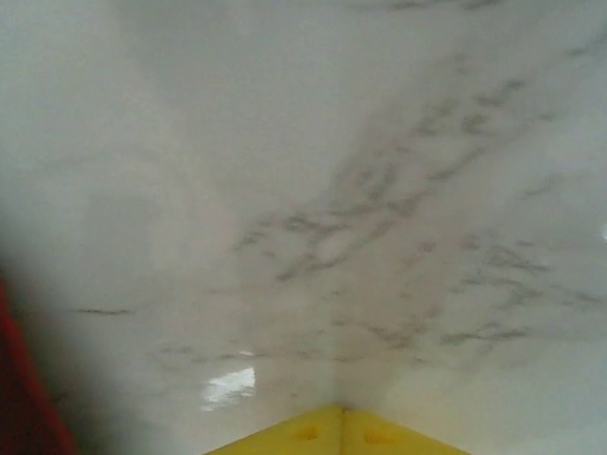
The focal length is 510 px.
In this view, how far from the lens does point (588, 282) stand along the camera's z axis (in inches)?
2.91

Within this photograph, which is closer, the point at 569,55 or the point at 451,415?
the point at 569,55

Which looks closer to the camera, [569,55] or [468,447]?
[569,55]

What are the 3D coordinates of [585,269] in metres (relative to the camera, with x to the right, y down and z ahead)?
(0.042, 0.006, 0.073)

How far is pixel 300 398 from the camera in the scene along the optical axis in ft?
0.294

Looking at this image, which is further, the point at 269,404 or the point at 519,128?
the point at 269,404

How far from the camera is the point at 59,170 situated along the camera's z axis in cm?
8.0

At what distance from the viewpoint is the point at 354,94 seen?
0.228ft

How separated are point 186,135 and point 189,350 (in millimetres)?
37

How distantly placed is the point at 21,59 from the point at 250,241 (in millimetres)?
41

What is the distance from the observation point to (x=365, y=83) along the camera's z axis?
69 millimetres

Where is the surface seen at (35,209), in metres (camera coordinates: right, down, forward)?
(-0.042, -0.003, 0.084)

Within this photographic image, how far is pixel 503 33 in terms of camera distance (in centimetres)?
6.4

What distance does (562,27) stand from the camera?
0.063 metres

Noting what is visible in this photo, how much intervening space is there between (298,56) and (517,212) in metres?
0.038

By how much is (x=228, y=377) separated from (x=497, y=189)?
0.181 ft

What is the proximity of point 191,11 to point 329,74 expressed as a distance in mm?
20

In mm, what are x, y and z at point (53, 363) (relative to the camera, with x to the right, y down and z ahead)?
(-45, 25, 94)

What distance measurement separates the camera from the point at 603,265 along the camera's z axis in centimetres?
7.3

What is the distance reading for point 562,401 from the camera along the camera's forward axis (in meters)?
0.082
